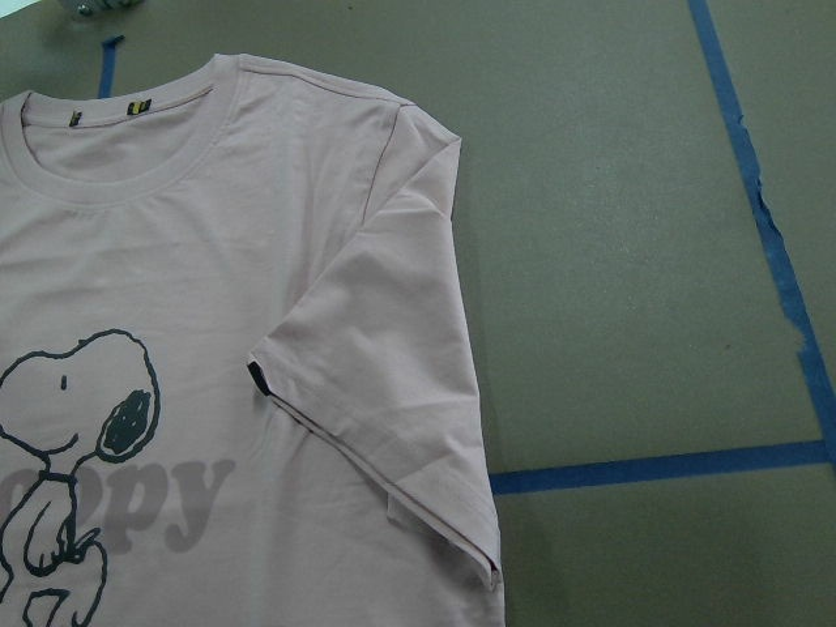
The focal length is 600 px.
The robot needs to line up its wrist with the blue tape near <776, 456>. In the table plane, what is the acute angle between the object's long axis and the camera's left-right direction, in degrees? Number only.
4
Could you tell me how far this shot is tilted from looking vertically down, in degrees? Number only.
24
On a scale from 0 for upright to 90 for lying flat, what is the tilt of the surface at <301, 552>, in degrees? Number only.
90
